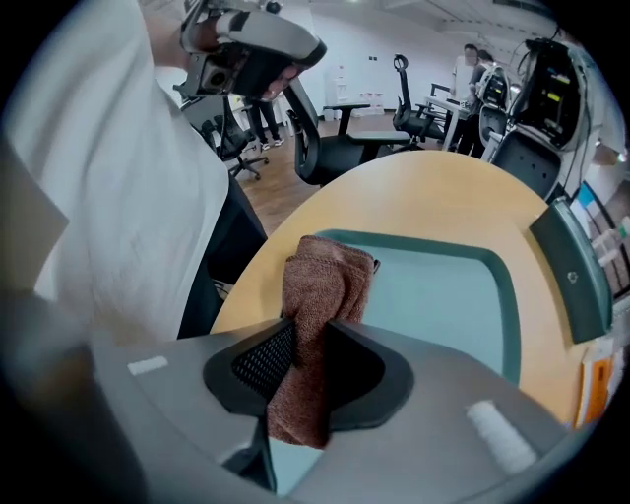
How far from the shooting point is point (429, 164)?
0.226 metres

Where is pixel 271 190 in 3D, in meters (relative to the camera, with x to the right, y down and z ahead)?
(-0.408, -0.563, 1.362)

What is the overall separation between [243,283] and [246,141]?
177.3 centimetres

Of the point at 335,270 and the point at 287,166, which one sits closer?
the point at 335,270

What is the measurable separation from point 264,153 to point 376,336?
8.034 feet

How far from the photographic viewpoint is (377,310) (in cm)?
12.1

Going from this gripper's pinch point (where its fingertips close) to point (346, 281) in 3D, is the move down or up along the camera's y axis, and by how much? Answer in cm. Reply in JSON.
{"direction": "up", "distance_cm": 2.6}

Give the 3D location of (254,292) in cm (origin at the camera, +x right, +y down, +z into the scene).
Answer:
(-6.1, 4.7, 14.5)

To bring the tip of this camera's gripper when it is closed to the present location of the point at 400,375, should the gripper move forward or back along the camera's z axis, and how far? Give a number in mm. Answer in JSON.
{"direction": "back", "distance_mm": 66}

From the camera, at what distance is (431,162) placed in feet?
0.750

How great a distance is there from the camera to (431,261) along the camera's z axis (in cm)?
13.4

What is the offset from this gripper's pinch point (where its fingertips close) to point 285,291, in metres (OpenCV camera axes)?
(-0.015, -0.017, 0.011)

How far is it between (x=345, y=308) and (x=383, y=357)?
5.9 centimetres

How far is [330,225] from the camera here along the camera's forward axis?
17.6 cm

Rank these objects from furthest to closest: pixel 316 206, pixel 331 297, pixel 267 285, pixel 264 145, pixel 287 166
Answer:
pixel 264 145 > pixel 287 166 > pixel 316 206 > pixel 267 285 > pixel 331 297

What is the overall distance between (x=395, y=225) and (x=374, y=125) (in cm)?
294.0

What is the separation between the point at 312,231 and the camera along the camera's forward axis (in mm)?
175

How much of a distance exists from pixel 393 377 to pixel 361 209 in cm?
17.7

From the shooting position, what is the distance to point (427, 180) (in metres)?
0.201

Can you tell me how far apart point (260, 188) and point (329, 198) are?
1.441m

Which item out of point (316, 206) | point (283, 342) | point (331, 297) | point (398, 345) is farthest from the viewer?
point (316, 206)

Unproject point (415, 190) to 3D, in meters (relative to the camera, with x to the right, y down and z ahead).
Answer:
(0.158, -0.088, 0.192)

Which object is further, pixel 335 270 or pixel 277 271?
pixel 277 271

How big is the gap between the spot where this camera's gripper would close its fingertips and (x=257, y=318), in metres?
0.056

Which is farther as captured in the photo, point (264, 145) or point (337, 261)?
point (264, 145)

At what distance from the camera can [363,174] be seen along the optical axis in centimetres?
22.1

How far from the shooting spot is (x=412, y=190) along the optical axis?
192mm
